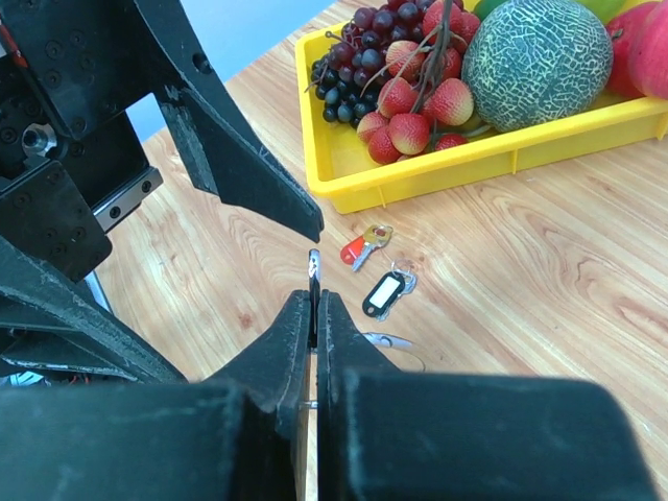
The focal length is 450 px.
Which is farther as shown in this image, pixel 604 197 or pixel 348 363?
pixel 604 197

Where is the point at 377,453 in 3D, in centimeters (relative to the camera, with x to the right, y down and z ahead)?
(0.3, 1.4, 3.1)

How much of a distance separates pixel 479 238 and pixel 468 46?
0.179 metres

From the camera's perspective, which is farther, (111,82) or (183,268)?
(183,268)

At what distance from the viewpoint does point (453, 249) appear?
0.415 m

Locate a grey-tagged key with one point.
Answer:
(385, 293)

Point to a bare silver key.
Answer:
(387,340)

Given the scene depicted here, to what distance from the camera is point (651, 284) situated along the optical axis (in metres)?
0.356

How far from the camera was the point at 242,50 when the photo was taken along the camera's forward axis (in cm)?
66.4

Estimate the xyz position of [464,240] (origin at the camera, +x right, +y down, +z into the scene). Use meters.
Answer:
(0.120, -0.009, 0.416)

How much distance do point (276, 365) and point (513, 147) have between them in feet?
1.179

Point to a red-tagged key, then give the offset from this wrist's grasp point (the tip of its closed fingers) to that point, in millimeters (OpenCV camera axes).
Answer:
[358, 244], offset (36, -23, 292)

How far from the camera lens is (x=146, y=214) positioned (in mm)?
545

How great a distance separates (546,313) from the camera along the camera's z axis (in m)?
0.365

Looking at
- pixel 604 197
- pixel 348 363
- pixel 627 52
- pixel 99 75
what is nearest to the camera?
pixel 348 363

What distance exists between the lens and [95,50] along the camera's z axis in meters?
0.160

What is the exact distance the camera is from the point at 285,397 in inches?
2.62

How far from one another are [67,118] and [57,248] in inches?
1.98

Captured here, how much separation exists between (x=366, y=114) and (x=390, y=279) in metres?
0.190

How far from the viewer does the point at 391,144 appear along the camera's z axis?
0.437m
